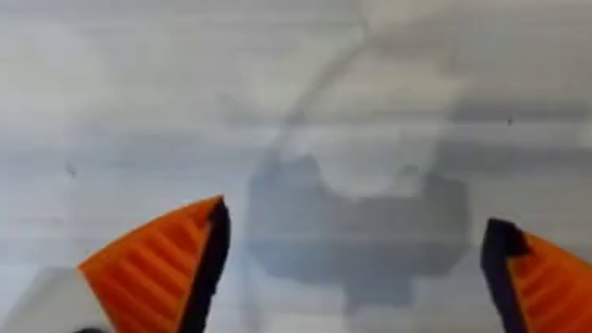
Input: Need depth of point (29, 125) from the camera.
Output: 30.4 centimeters
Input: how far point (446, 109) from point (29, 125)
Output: 20.3 centimeters
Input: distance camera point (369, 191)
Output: 27.9 centimeters
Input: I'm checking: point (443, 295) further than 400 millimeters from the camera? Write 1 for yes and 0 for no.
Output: 0
